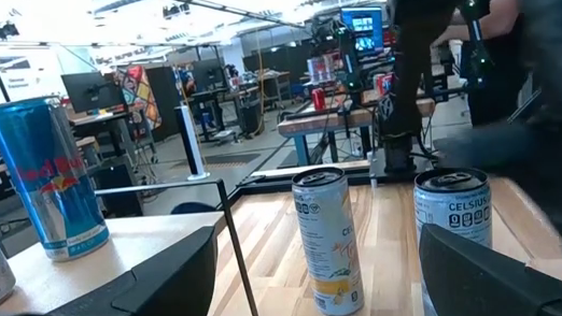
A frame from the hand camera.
Prompt: What is the length of the blue can at its widest or tallest, whichever is longer? Give it in cm.
Response: 13.3 cm

Prompt: Find the distance between the blue can and the camera. Give it in cm.
Response: 26.8 cm

